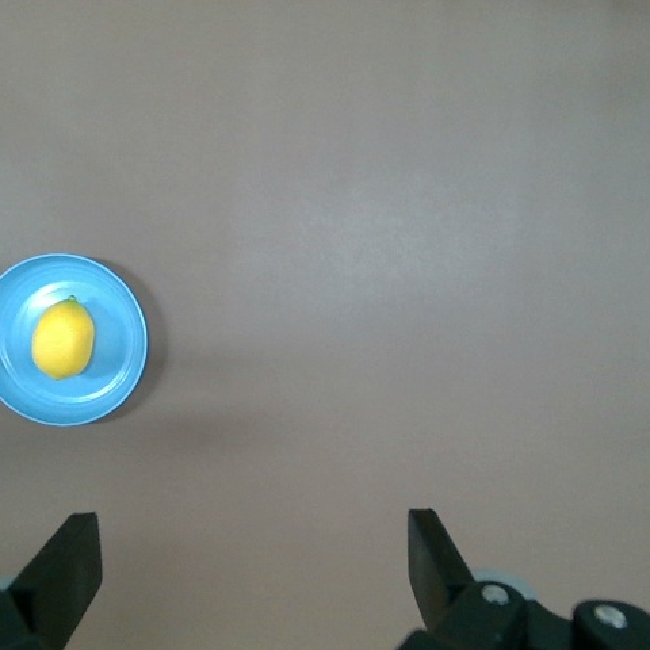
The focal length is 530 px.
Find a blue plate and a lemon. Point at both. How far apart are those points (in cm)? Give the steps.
Blue plate: pixel (118, 340), depth ≈ 61.8 cm
Lemon: pixel (62, 340), depth ≈ 56.2 cm
Difference in the image plane ≈ 4.2 cm
Depth difference = 61.8 - 56.2 = 5.6 cm
Total distance = sqrt(difference in the image plane^2 + depth difference^2) = sqrt(4.2^2 + 5.6^2) = 7.0 cm
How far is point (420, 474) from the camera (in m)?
0.634
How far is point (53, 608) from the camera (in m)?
0.119
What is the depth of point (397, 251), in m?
0.617
